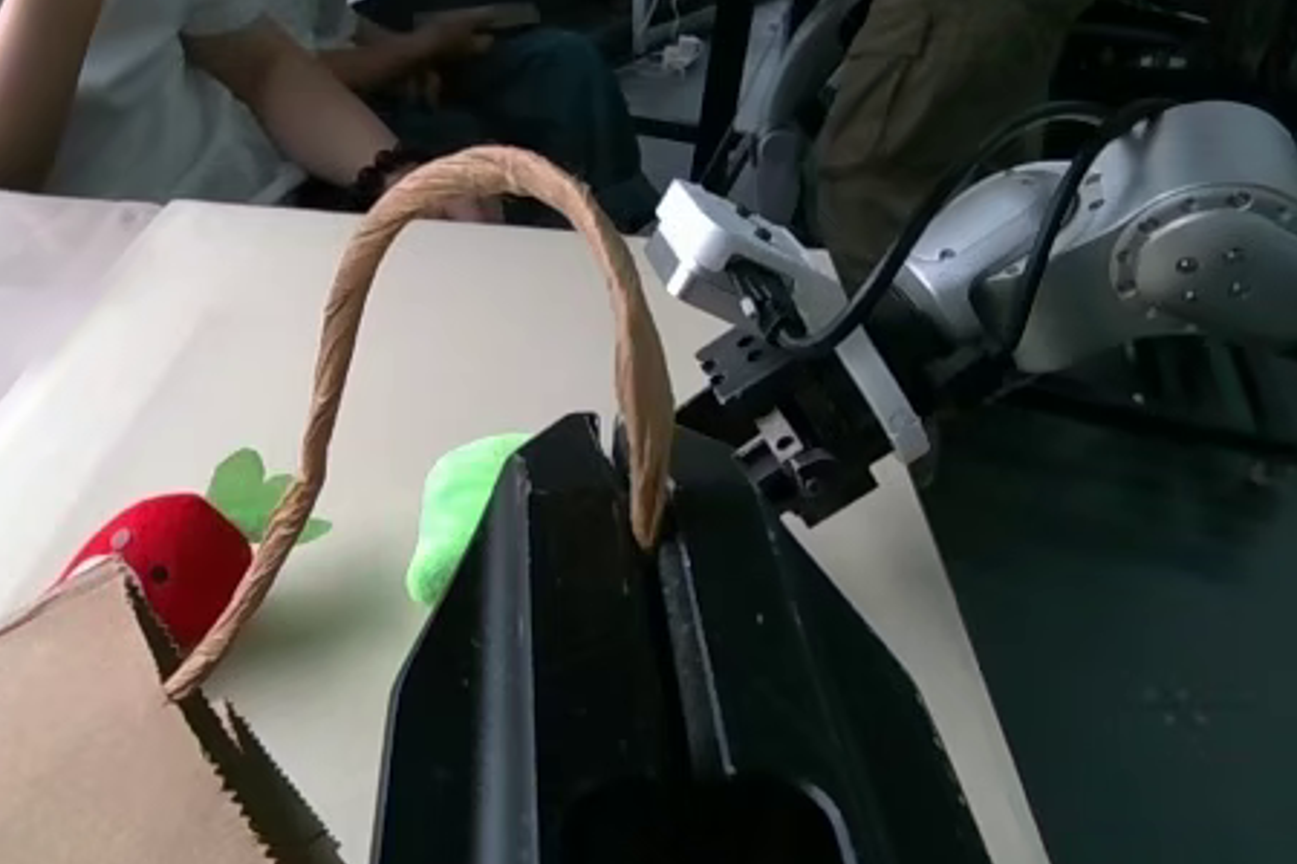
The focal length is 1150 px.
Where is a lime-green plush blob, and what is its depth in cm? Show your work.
Location: (463, 481)
Opposite edges: (407, 587), (489, 437)
Apparent size = sqrt((489 - 407)^2 + (587 - 437)^2) = 171 px
Actual size: about 5.6 cm
Distance from the camera = focal length * actual size / apparent size = 1150 * 5.6 / 171 = 37.7 cm
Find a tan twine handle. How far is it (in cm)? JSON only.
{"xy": [642, 362], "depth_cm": 7.9}
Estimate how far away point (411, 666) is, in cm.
6.8
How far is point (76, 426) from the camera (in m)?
0.465
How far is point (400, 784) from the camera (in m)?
0.063
